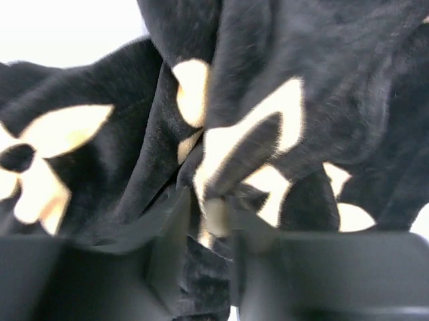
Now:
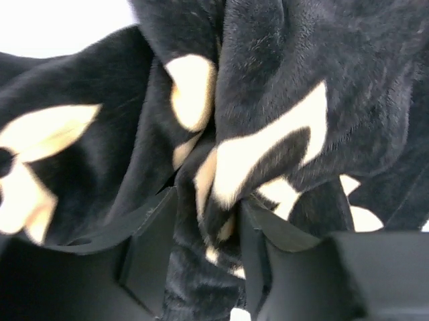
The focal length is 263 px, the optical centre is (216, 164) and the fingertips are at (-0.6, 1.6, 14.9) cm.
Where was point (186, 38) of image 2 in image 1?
[190, 45]
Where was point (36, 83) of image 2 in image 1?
[59, 84]
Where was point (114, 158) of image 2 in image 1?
[124, 154]
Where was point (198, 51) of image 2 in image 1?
[200, 56]
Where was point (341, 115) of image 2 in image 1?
[317, 104]
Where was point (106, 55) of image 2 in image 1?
[121, 62]
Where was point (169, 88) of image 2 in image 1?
[175, 89]
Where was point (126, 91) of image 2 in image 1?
[137, 93]
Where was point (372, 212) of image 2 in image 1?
[363, 209]
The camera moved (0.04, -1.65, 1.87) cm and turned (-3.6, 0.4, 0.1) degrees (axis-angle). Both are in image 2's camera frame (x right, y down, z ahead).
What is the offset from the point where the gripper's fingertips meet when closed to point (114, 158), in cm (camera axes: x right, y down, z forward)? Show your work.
Same point in image 1: (124, 154)
Lens distortion: small
Without the rotation = (124, 154) rotated by (3.6, -0.4, -0.1) degrees = (121, 138)
Shift in y = 138 - 158 = -20 px
Pixels from centre = 138 - 164 = -26 px
Depth = (focal length · move down - pixels from centre · move ahead) / shift = (263 · (-1.65) - (-26) · 1.87) / (-20) = (-433.95 - (-48.62)) / (-20) = -385.33 / (-20) = 19.3 cm
Right of the camera = (x - centre x) · depth / focal length = (114 - 216) · 19.3 / 263 = -7.5 cm
Down from the camera = (y - centre y) · depth / focal length = (158 - 164) · 19.3 / 263 = -0.4 cm
Offset = (right, down, depth) - fingertips = (-7.5, -0.4, 19.3) - (-0.6, 1.6, 14.9) = (-6.9, -2.0, 4.4) cm
Between the fingers? no
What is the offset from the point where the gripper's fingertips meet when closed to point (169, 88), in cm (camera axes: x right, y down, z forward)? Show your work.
Same point in image 1: (175, 89)
Lens distortion: small
Without the rotation = (175, 89) rotated by (3.6, -0.4, -0.1) degrees = (172, 71)
Shift in y = 71 - 88 = -17 px
Pixels from centre = 71 - 164 = -93 px
Depth = (focal length · move down - pixels from centre · move ahead) / shift = (263 · (-1.65) - (-93) · 1.87) / (-17) = (-433.95 - (-173.91)) / (-17) = -260.04 / (-17) = 15.3 cm
Right of the camera = (x - centre x) · depth / focal length = (169 - 216) · 15.3 / 263 = -2.7 cm
Down from the camera = (y - centre y) · depth / focal length = (88 - 164) · 15.3 / 263 = -4.4 cm
Offset = (right, down, depth) - fingertips = (-2.7, -4.4, 15.3) - (-0.6, 1.6, 14.9) = (-2.1, -6.0, 0.4) cm
Between the fingers? no
